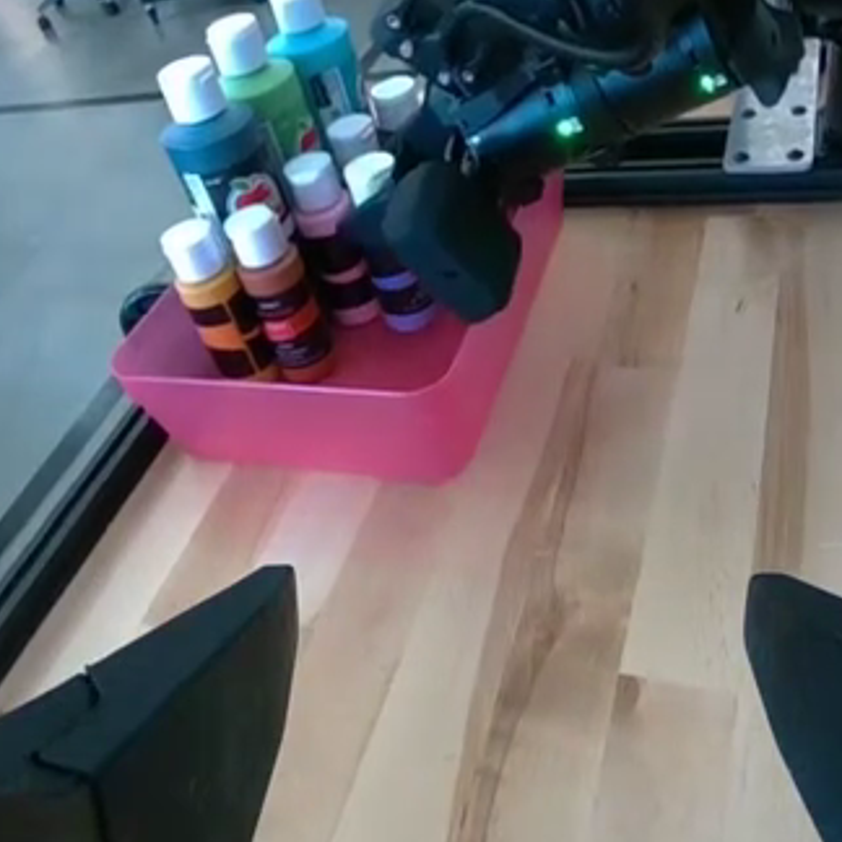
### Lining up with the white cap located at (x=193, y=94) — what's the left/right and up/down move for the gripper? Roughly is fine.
left: 13 cm; up: 8 cm

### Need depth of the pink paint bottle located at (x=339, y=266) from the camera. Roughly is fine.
47 cm

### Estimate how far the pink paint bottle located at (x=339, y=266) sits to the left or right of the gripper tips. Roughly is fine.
left: 7 cm

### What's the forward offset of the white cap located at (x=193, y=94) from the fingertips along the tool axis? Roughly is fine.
34 cm

